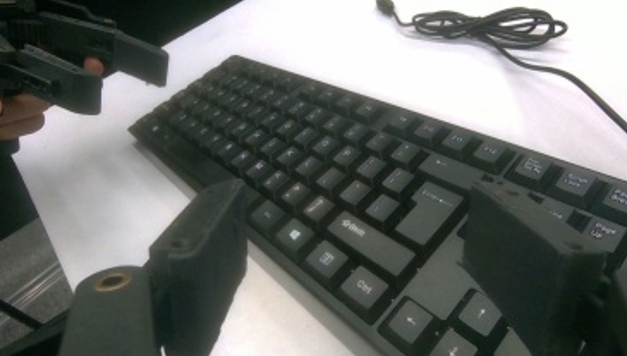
how far is it the black keyboard @ (363,186) to pixel (48,253)
Use centimetres. -> 136.5
When you look at this photo, can you tell me which of the two, pixel (48,253) or the black keyboard @ (363,186), is positioned farther away from the camera that took it? -> pixel (48,253)
What depth does the camera see pixel (368,81) at? Use centimetres. -> 31.5
Ranking pixel (426,147) and pixel (507,257) by distance from the camera, which comes out farther? -> pixel (426,147)
Estimate how far from the lens pixel (432,47) is. Use centimetres. -> 32.6
Could you estimate how far pixel (59,303) is from the camera? Use centimetres. -> 106.9
Could you estimate how far pixel (277,21) is from the camera? Use centimetres. -> 46.8
Find the distance between pixel (277,21) and pixel (432,47). Use centimetres. -> 22.1
